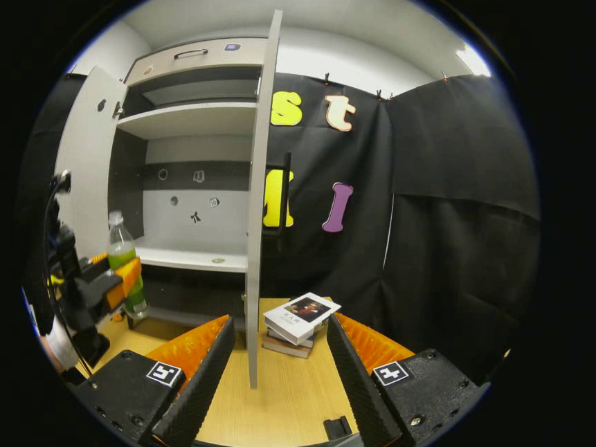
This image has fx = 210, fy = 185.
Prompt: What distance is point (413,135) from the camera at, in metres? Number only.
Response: 0.919

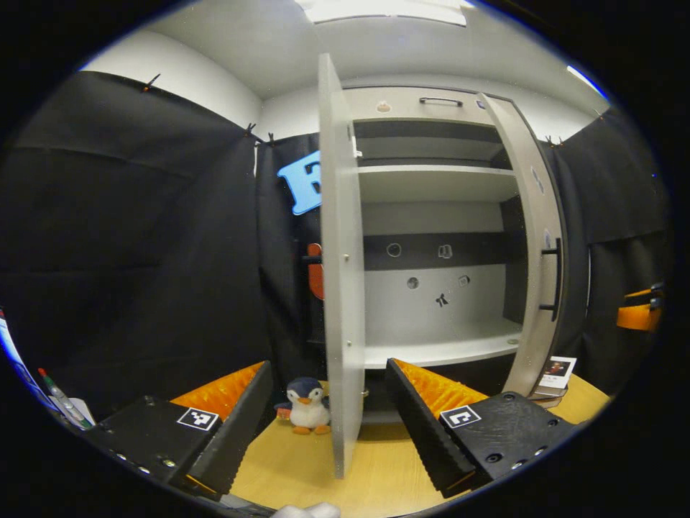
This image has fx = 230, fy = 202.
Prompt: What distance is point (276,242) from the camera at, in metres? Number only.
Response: 1.084

